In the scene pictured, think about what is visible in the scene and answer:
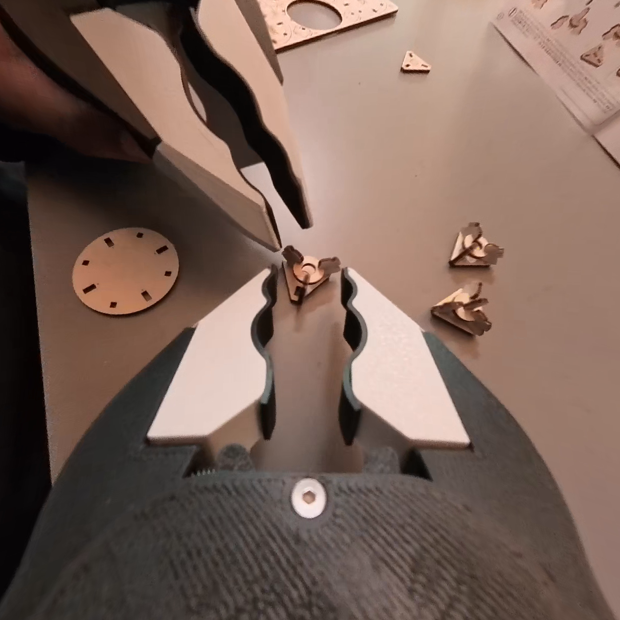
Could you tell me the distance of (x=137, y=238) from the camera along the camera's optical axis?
16.7 cm

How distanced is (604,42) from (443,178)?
20.7 cm

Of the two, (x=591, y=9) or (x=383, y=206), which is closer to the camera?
(x=383, y=206)

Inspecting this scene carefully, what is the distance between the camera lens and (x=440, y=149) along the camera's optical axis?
0.751 feet

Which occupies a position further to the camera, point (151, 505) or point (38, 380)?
point (38, 380)

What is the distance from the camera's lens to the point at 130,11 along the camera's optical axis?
109mm

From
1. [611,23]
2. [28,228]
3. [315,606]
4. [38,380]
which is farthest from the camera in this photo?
[611,23]

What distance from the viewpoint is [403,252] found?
0.628ft

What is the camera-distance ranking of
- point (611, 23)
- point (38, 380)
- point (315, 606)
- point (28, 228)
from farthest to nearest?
1. point (611, 23)
2. point (28, 228)
3. point (38, 380)
4. point (315, 606)

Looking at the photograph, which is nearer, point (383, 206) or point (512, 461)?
point (512, 461)

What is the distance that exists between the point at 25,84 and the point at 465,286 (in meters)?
0.24

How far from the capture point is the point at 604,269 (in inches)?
8.18

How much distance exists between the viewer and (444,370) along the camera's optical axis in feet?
0.26

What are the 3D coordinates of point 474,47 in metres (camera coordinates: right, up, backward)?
(0.168, 0.270, -0.285)

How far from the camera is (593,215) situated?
0.739ft

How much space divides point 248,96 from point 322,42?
0.21 metres

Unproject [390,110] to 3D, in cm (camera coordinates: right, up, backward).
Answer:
(6.7, 16.9, -23.7)

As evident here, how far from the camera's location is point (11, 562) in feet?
0.41

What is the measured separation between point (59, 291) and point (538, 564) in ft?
0.67

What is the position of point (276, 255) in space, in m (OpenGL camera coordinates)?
(-0.020, 0.035, -0.178)

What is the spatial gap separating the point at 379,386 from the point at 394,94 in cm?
27.4

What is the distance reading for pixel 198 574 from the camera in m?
0.04

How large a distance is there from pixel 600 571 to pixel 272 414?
18.6 centimetres
